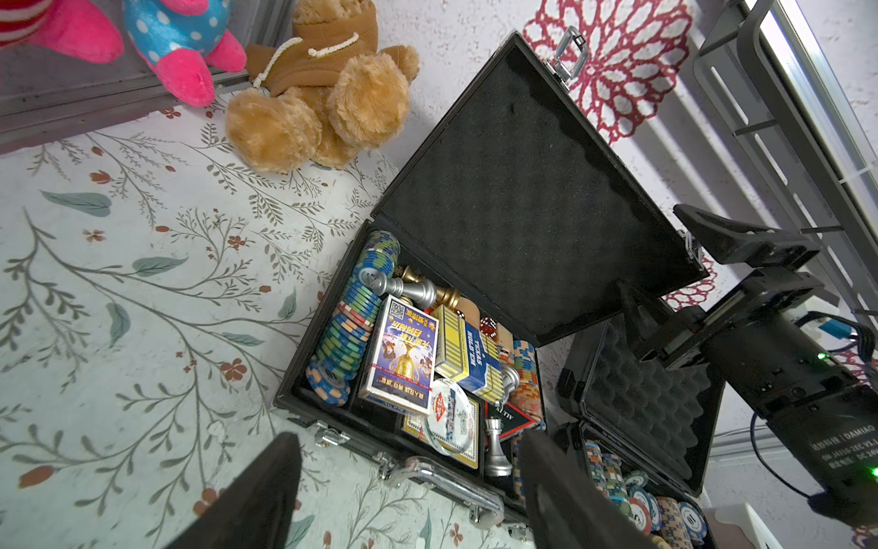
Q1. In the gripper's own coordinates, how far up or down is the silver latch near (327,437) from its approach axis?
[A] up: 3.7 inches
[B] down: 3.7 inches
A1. [B] down: 3.7 inches

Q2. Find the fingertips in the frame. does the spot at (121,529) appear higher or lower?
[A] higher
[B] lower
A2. [B] lower

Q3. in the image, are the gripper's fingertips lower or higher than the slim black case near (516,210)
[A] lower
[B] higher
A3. [A] lower

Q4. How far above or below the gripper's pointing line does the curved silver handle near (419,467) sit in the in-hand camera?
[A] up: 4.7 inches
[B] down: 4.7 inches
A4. [B] down: 4.7 inches

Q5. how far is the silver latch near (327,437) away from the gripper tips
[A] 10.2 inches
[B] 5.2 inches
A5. [B] 5.2 inches

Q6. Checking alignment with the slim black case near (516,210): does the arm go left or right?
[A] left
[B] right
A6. [B] right

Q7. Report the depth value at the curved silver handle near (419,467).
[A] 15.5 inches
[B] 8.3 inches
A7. [B] 8.3 inches

